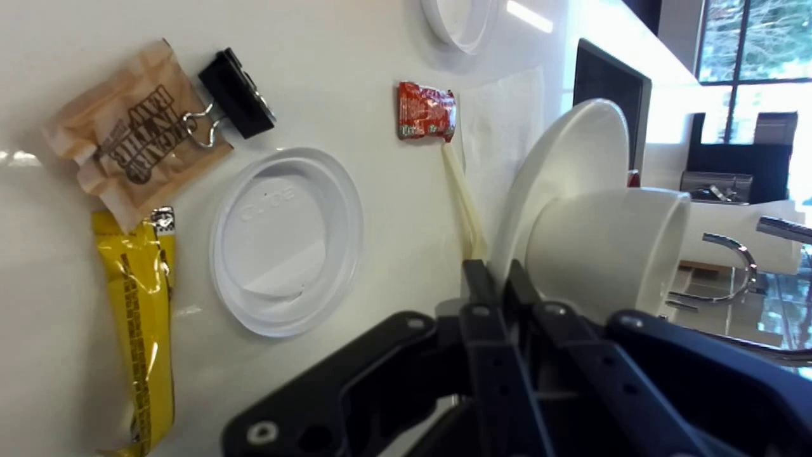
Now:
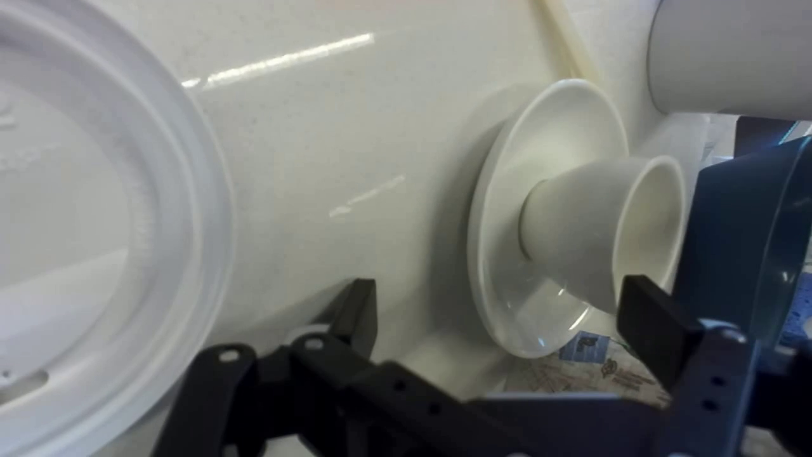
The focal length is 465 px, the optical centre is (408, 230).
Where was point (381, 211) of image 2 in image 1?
[374, 249]
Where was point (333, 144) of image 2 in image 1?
[362, 209]
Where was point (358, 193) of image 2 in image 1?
[367, 236]
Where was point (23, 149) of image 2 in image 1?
[272, 179]
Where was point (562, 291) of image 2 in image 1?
hidden
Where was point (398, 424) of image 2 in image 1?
on the gripper
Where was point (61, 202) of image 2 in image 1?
[274, 203]
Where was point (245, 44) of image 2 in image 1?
[343, 157]
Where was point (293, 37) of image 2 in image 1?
[359, 158]
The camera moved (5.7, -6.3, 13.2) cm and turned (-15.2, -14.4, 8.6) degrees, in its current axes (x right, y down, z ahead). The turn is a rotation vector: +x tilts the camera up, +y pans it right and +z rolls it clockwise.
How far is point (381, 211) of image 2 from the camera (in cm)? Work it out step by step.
In image 1: (374, 249)
Lens distortion: small
With the camera's turn undone = (374, 249) rotated by (15.2, 14.4, -8.6) degrees = (486, 119)
Parallax in x = 486 - 381 = 105 px
Pixels from centre = 486 - 408 = 78 px
Depth = (focal length * move right - pixels from centre * move ahead) / parallax = (465 * 5.7 - 78 * 13.2) / 105 = (2650.5 - 1029.6) / 105 = 1620.9 / 105 = 15.4 cm
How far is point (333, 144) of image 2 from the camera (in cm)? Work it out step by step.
In image 1: (362, 209)
Lens distortion: small
With the camera's turn undone = (362, 209) rotated by (15.2, 14.4, -8.6) degrees = (468, 79)
Parallax in x = 468 - 333 = 135 px
Pixels from centre = 468 - 408 = 60 px
Depth = (focal length * move right - pixels from centre * move ahead) / parallax = (465 * 5.7 - 60 * 13.2) / 135 = (2650.5 - 792) / 135 = 1858.5 / 135 = 13.8 cm
